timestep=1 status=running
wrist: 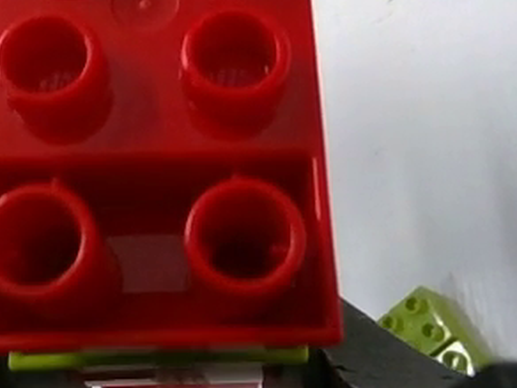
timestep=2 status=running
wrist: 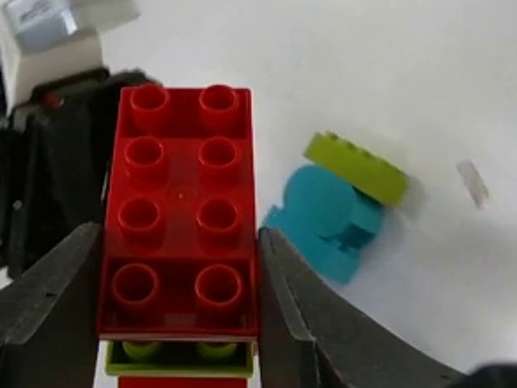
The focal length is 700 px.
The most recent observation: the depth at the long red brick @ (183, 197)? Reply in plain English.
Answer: The long red brick @ (183, 197) is at a depth of 14.7 cm.
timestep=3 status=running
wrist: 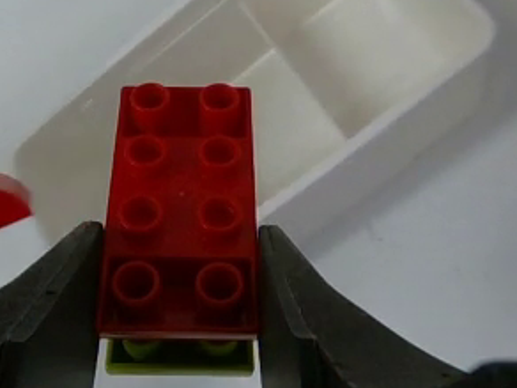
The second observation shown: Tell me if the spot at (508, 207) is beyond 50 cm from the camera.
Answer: No
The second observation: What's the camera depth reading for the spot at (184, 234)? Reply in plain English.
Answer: From the lens, the spot at (184, 234) is about 14.1 cm away.
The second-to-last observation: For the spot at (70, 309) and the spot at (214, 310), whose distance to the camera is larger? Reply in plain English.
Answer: Checking the spot at (70, 309) against the spot at (214, 310), the farther from the camera turns out to be the spot at (214, 310).
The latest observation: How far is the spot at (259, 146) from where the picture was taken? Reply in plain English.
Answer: Looking through the camera, the spot at (259, 146) is about 46.7 cm away.
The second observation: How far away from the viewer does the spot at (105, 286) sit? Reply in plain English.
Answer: The scene depth at the spot at (105, 286) is 13.3 cm.
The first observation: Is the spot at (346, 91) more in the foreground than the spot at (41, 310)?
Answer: No
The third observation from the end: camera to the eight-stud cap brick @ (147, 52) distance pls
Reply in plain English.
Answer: In camera coordinates, the eight-stud cap brick @ (147, 52) has a depth of 7.1 cm.
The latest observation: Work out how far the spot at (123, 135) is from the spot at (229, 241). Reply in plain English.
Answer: From the spot at (123, 135) to the spot at (229, 241) it is 3.9 cm.
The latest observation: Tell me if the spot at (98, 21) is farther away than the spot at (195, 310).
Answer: Yes
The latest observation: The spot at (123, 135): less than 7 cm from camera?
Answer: No
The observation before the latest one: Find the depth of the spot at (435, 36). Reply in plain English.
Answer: In camera coordinates, the spot at (435, 36) has a depth of 47.2 cm.
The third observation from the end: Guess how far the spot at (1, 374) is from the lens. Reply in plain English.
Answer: The spot at (1, 374) sits 7.7 cm from the camera.
